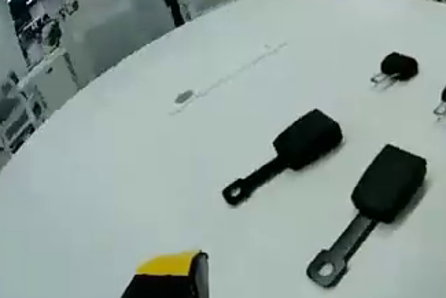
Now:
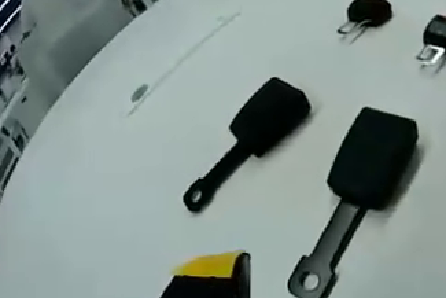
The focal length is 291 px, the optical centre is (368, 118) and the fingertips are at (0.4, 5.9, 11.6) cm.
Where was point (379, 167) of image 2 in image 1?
[393, 191]
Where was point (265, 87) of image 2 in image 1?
[308, 115]
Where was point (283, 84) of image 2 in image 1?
[323, 115]
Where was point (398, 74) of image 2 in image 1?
[417, 123]
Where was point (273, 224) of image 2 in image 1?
[301, 223]
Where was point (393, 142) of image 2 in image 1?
[406, 173]
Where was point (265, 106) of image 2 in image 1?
[306, 131]
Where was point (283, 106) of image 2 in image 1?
[321, 133]
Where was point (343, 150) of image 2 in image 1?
[367, 174]
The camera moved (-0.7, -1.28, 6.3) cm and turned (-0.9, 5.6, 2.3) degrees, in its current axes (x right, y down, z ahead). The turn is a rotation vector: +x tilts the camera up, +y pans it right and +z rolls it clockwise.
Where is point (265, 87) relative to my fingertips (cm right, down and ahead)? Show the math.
Same point in image 1: (308, 115)
Lens distortion: too large to triangulate
Depth by eye ~ 26.1 cm
Right of the camera ~ -9.6 cm
Down from the camera ~ -3.0 cm
Offset = (right, down, depth) - fingertips = (-9.6, -3.0, 26.1) - (0.4, 5.9, 11.6) = (-10.0, -8.9, 14.5) cm
Between the fingers? no
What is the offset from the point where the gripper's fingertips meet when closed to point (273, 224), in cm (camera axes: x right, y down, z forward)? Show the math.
Same point in image 1: (301, 223)
Lens distortion: too large to triangulate
Depth by eye ~ 20.2 cm
Right of the camera ~ -7.1 cm
Down from the camera ~ 8.0 cm
Offset = (right, down, depth) - fingertips = (-7.1, 8.0, 20.2) - (0.4, 5.9, 11.6) = (-7.5, 2.1, 8.6) cm
Between the fingers? no
